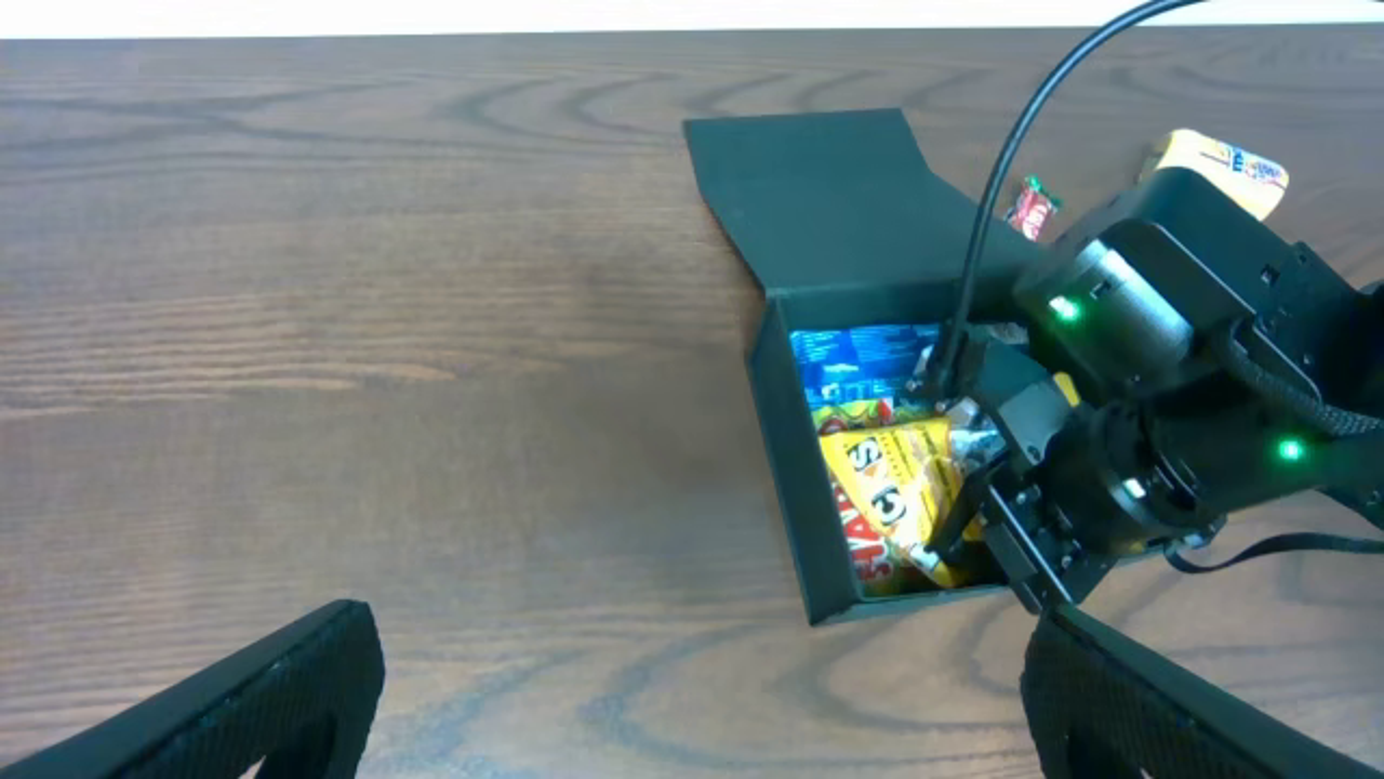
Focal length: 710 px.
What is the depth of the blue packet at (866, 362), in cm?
45.4
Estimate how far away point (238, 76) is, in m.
0.565
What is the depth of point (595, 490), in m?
0.435
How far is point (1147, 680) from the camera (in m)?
0.071
